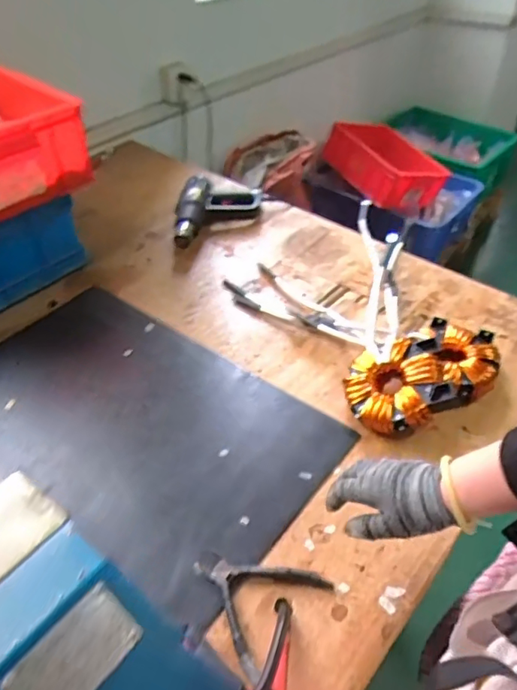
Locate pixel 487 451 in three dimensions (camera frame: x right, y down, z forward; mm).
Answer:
(199, 93, 460)

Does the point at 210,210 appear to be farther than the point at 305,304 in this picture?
Yes

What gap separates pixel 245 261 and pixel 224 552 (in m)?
0.58

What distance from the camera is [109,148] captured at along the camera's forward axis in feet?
4.70

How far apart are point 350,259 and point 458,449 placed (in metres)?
0.45

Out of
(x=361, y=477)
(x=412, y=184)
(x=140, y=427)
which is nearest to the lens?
(x=361, y=477)

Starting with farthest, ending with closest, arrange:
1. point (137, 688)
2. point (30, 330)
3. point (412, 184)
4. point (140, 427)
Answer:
point (412, 184) → point (30, 330) → point (140, 427) → point (137, 688)

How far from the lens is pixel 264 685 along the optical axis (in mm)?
530

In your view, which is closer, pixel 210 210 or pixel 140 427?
pixel 140 427

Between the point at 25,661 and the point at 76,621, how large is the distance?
0.04m

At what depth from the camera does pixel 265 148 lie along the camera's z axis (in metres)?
1.79

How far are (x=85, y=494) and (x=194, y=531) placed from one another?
0.16 m

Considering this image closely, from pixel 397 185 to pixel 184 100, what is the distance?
860mm

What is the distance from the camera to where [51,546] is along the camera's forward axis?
15.60 inches

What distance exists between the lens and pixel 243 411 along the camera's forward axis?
77.3 cm

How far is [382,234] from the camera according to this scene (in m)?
1.96

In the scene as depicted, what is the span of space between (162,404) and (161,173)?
709mm

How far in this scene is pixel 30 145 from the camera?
81.8 cm

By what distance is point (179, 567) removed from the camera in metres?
0.62

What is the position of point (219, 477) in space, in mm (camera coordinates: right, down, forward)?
(-52, 176, 699)

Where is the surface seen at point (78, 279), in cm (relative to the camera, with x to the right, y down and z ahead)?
(-34.6, -12.5, 101.5)

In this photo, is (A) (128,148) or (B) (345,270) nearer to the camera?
(B) (345,270)

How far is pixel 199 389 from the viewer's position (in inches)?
32.07
